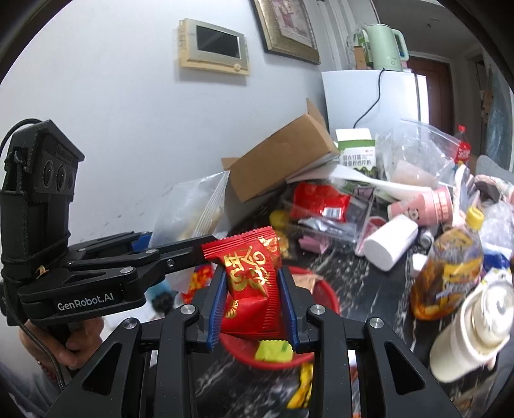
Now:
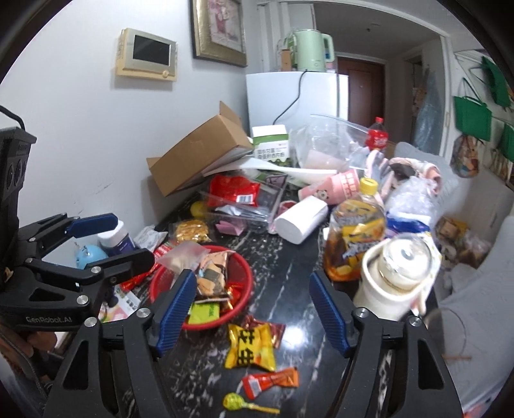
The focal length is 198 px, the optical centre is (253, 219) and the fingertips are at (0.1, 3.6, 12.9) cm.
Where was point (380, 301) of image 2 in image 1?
[466, 359]
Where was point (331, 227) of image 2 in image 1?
[429, 259]
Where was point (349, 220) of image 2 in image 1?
[452, 256]
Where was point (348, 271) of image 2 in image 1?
[434, 311]
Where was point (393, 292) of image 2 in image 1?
[479, 349]
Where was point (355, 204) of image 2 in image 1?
[455, 235]
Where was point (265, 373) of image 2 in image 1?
out of view
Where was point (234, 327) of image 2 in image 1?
[308, 366]
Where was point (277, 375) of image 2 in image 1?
out of view
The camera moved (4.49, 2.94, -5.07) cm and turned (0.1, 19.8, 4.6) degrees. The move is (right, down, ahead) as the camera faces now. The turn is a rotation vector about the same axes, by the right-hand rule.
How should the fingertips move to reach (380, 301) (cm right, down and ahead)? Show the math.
Same point in image 1: (466, 359)
Lens distortion: too large to triangulate
Estimated depth ≈ 19.1 cm
Right of the camera ≈ 15.7 cm
Down from the camera ≈ 10.0 cm
Offset = (right, down, depth) − fingertips = (15.7, 10.0, 19.1) − (0.1, 3.6, 12.9) = (15.6, 6.4, 6.2) cm
Would closing now pinch that exact spot? no
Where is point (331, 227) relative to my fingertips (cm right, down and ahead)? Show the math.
Same point in image 1: (429, 259)
Lens distortion: too large to triangulate
Estimated depth ≈ 32.4 cm
Right of the camera ≈ 13.6 cm
Down from the camera ≈ 1.3 cm
Offset = (right, down, depth) − fingertips = (13.6, 1.3, 32.4) − (0.1, 3.6, 12.9) = (13.5, -2.3, 19.5) cm
Would closing now pinch that exact spot? no
